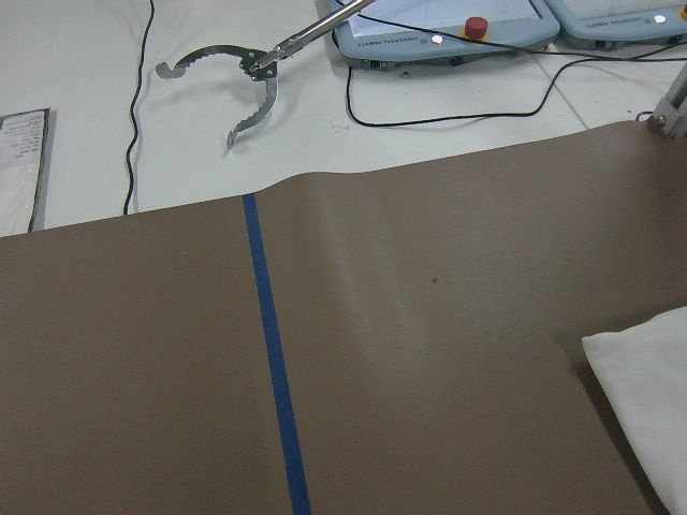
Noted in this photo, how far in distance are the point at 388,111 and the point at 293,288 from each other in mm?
348

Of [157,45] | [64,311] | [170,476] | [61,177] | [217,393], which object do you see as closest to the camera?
[170,476]

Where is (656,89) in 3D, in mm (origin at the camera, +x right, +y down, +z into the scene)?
(404, -221, 643)

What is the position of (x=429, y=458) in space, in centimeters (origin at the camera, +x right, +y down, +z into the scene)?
(5.0, 11.6, 29.3)

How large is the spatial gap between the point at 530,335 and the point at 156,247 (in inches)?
10.99

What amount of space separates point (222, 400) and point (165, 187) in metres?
0.32

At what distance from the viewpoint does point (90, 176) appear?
56.6 centimetres

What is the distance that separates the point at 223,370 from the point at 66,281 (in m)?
0.14

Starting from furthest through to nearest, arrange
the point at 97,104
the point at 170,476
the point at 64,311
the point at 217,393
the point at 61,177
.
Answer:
1. the point at 97,104
2. the point at 61,177
3. the point at 64,311
4. the point at 217,393
5. the point at 170,476

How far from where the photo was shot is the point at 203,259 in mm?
374

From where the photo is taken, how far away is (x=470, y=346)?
333 mm

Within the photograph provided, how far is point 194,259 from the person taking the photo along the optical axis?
37.4cm

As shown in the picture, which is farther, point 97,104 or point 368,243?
point 97,104

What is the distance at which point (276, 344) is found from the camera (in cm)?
33.5

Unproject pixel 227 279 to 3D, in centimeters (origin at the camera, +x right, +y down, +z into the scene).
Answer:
(-8.5, 1.4, 36.4)

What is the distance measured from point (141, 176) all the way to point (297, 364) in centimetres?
35.2

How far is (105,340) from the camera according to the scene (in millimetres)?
338

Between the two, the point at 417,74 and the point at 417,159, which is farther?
the point at 417,74

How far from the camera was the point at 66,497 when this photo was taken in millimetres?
283

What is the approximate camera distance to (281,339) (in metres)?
0.34

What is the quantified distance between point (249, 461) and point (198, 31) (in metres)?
0.64

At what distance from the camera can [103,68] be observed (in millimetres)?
677

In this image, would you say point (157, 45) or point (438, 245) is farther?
point (157, 45)
